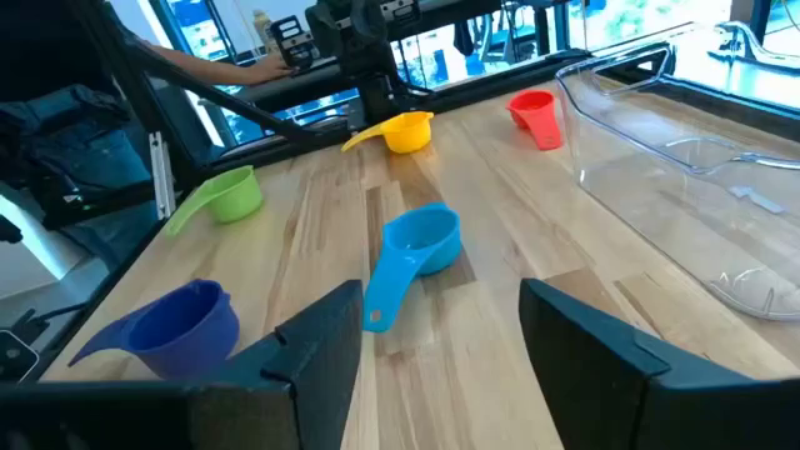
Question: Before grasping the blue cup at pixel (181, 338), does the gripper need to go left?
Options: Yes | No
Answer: Yes

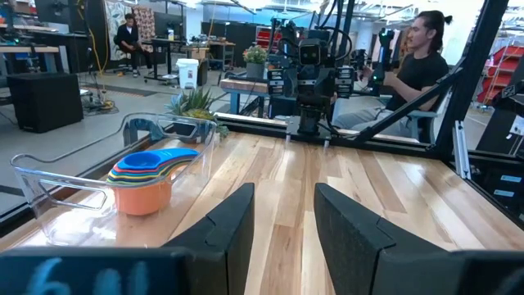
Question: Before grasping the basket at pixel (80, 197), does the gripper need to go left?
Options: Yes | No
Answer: Yes

